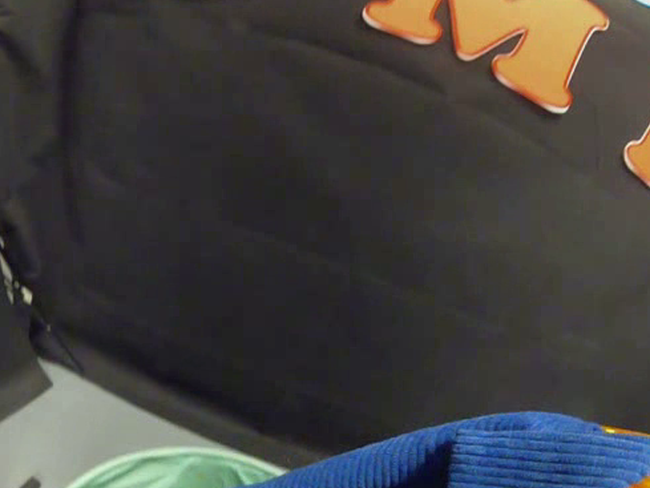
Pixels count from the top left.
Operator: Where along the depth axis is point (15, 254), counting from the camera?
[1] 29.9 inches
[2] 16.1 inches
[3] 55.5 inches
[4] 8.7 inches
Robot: [1]
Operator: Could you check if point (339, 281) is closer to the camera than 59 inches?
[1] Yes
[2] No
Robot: [1]
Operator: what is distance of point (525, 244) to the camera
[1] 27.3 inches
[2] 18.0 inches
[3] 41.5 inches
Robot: [1]
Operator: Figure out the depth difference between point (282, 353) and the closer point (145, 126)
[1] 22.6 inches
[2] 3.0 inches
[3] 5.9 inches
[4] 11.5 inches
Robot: [3]
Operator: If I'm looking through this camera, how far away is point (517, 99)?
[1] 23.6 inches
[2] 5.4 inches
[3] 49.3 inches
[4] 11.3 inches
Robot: [1]
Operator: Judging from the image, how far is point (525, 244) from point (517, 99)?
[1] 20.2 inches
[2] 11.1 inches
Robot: [2]
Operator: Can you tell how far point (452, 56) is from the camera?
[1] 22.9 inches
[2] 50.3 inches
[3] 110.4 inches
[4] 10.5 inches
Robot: [1]
